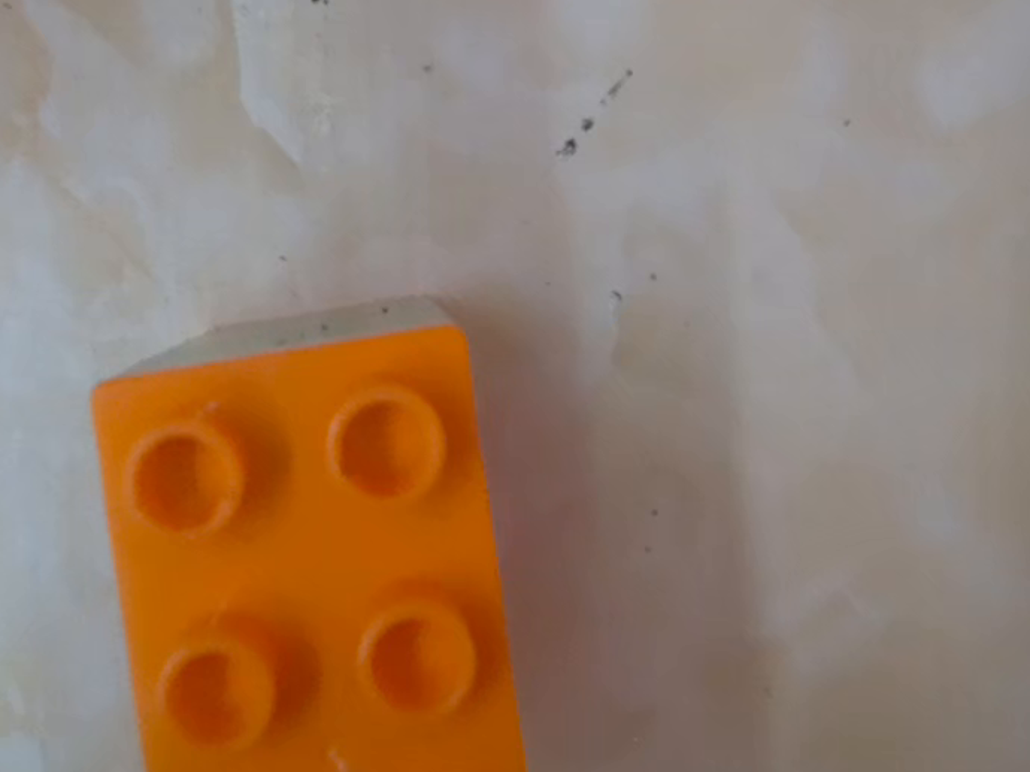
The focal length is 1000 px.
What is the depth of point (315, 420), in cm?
8.5
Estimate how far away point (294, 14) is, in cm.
14.2
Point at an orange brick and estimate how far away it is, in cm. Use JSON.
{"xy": [296, 489], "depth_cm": 8.5}
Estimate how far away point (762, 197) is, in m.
0.14
